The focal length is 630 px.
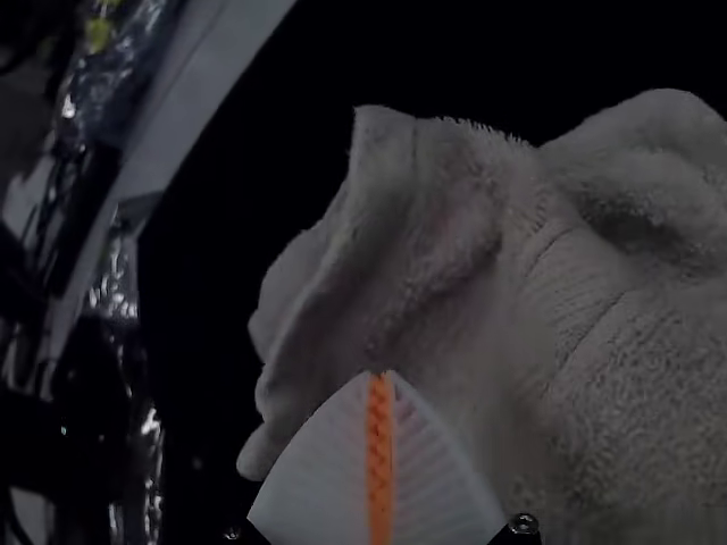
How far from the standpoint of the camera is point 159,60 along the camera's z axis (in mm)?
739

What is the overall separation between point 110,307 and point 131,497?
11.6cm

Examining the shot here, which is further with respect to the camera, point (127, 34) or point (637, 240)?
point (127, 34)

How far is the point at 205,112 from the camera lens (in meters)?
0.481

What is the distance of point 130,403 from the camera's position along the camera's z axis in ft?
0.936

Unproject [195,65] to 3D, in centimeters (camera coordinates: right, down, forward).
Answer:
(-17.8, -22.3, 57.5)

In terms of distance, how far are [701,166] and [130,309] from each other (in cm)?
28.4

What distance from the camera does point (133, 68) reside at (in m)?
0.696

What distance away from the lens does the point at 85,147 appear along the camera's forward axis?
2.250ft

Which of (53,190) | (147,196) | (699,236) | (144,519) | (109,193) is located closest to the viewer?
(699,236)

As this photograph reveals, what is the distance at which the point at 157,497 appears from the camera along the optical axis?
25.5 cm

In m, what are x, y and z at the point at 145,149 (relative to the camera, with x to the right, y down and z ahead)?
(-0.234, -0.142, 0.597)

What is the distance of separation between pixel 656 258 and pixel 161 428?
22.0cm

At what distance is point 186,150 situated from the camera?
1.578 feet

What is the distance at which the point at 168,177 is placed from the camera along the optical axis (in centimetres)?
49.2

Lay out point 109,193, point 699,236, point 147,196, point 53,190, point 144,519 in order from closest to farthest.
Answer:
point 699,236, point 144,519, point 147,196, point 109,193, point 53,190

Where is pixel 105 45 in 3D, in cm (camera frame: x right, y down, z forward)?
(-33.9, -30.6, 67.2)

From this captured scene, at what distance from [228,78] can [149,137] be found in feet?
0.591

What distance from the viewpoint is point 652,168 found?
14.6 centimetres

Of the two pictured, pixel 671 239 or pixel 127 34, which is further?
pixel 127 34

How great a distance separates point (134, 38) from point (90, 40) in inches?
2.48

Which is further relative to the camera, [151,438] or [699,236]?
[151,438]
